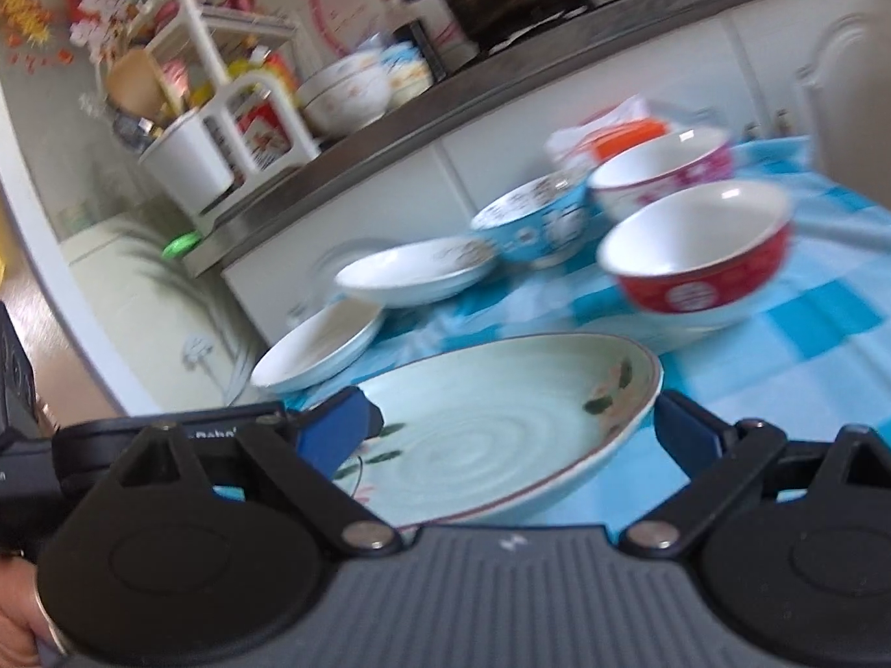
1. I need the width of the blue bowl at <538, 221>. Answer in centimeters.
8.0 centimeters
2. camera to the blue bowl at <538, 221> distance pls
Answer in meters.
0.377 meters
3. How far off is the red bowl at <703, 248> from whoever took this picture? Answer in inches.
10.2 inches
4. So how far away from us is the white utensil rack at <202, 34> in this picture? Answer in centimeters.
49.7 centimeters
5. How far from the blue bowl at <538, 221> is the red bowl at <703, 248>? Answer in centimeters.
15.0 centimeters
